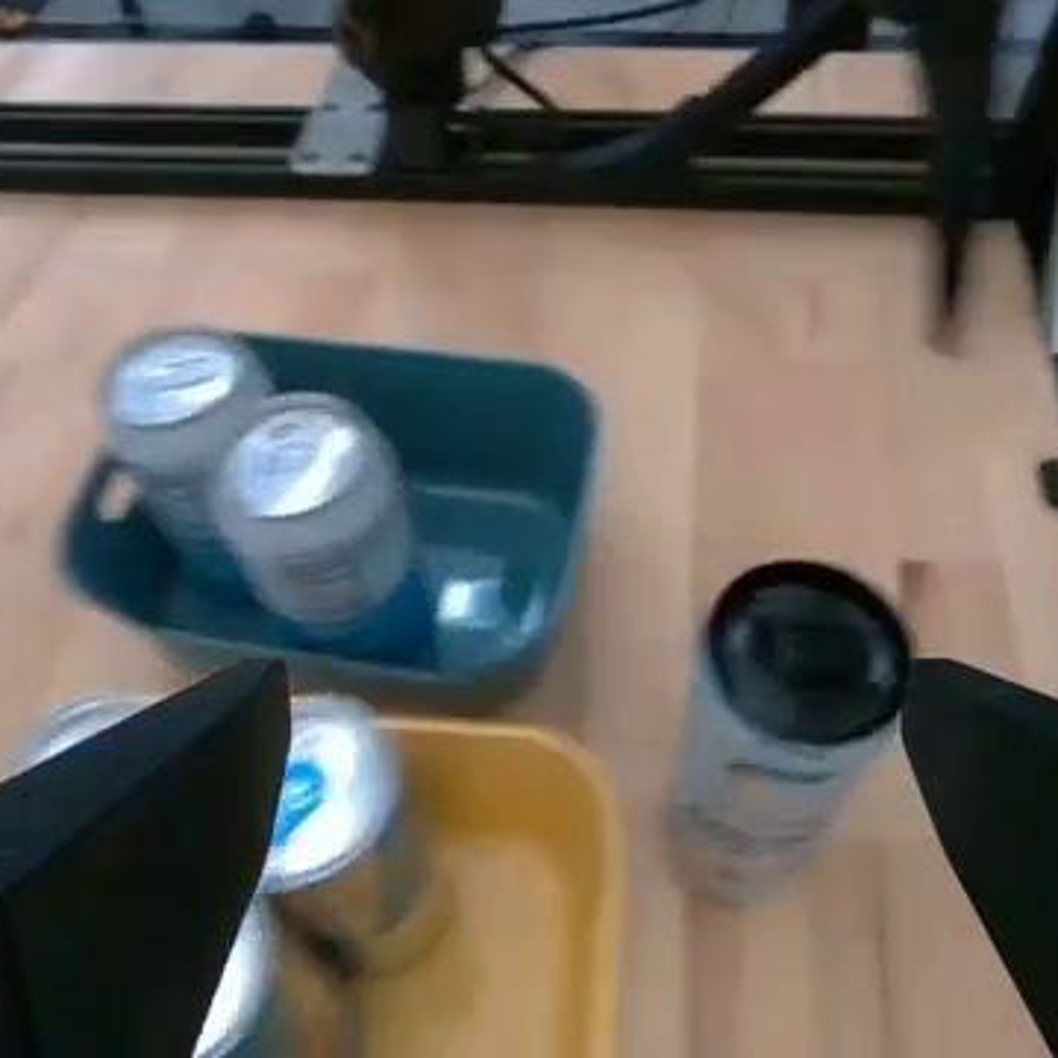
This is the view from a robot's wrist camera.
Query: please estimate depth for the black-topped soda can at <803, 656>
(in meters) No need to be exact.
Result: Roughly 0.25m.
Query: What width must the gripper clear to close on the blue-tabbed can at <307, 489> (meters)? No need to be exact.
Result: Roughly 0.06m.
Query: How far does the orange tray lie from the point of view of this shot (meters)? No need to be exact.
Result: Roughly 0.34m.
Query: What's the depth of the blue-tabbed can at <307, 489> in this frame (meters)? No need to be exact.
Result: Roughly 0.32m.
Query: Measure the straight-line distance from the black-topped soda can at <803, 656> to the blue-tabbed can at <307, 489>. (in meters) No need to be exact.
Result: Roughly 0.17m.
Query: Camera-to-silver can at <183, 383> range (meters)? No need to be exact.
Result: Roughly 0.36m.
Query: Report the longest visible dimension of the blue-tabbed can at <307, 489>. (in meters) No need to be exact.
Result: Roughly 0.11m.
